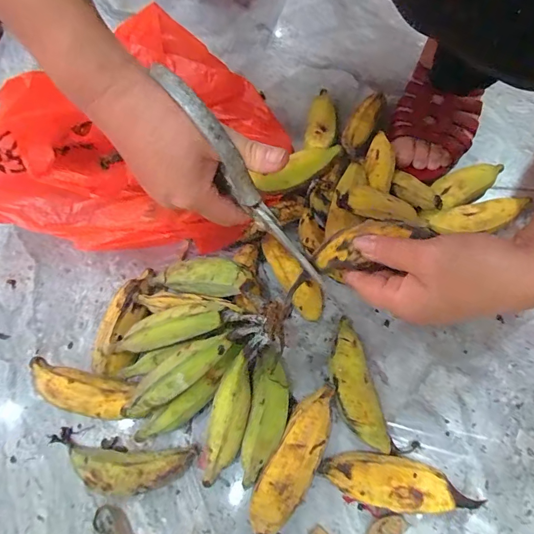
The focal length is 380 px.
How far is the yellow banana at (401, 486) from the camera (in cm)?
31.4
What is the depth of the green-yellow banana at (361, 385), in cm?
34.4
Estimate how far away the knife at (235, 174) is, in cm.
26.2
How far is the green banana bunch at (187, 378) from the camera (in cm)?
32.6
